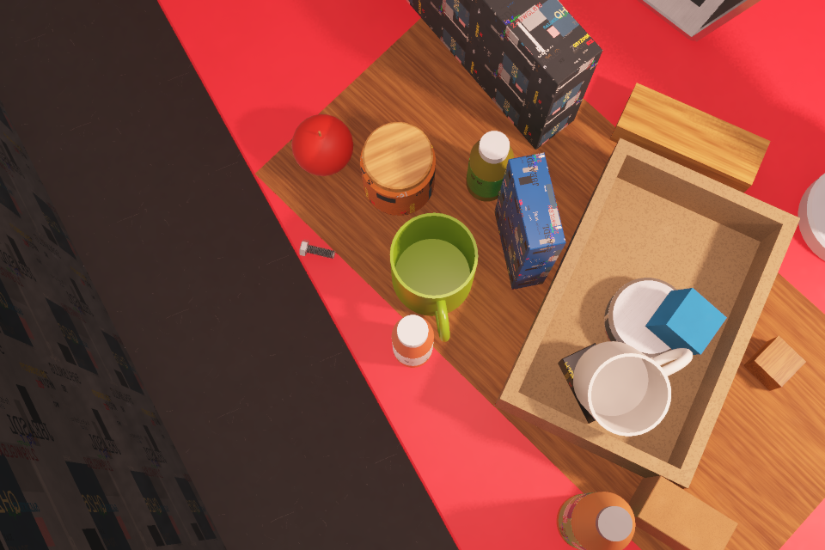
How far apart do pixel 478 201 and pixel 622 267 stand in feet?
0.565

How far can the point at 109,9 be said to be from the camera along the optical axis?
1930mm

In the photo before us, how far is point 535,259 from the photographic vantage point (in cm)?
101.1

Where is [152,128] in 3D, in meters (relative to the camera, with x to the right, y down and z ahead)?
(-0.462, -0.260, 1.879)

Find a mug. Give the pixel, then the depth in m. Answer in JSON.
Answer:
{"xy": [626, 386], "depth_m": 1.068}

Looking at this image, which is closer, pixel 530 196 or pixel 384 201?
pixel 530 196

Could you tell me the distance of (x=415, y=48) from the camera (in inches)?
47.32

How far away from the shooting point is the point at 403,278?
1139 mm

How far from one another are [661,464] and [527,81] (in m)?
0.399

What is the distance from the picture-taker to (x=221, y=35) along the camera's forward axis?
1.206m

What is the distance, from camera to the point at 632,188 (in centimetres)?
116.2

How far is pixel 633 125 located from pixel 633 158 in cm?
5.6

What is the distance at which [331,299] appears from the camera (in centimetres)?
113.9

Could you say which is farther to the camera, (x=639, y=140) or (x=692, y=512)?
(x=639, y=140)

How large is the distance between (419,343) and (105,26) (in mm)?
1189

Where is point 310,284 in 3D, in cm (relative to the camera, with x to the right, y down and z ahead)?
(-17.5, 1.5, 181.7)

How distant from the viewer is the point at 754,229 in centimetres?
112.3

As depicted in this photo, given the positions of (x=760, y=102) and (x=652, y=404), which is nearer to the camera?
(x=652, y=404)
